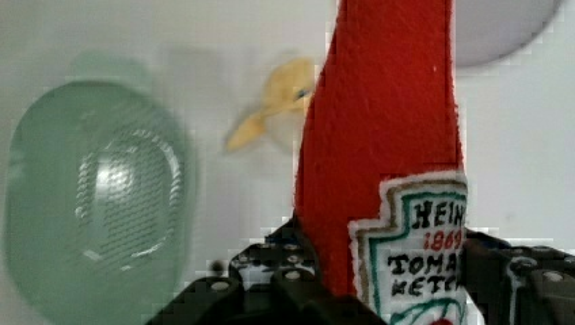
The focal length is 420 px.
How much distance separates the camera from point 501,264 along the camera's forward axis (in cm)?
12.3

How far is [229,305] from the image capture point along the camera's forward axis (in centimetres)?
9.7

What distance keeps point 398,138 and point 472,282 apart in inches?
2.18

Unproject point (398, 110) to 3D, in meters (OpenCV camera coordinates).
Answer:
(0.038, -0.018, 0.154)

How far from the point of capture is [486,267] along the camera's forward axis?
13.2cm

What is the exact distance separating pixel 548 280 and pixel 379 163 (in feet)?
0.21

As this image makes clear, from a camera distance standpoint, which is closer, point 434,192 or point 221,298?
point 221,298

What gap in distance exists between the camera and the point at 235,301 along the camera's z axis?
0.10 metres

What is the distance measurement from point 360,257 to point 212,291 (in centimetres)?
7.1

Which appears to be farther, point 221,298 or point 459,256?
point 459,256

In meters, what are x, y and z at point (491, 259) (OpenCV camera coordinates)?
(0.061, 0.031, 0.129)

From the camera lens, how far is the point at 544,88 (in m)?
0.45

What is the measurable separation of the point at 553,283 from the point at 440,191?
0.184 ft

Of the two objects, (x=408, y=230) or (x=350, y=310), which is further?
(x=408, y=230)

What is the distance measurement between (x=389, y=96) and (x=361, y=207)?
4.3 centimetres

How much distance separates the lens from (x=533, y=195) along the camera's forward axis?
0.44m

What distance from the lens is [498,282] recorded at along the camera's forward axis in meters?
0.12

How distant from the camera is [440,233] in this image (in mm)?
159

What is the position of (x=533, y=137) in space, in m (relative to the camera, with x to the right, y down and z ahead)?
(0.255, -0.022, 0.445)

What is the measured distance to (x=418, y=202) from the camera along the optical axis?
156mm

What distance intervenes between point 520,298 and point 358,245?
0.06 meters
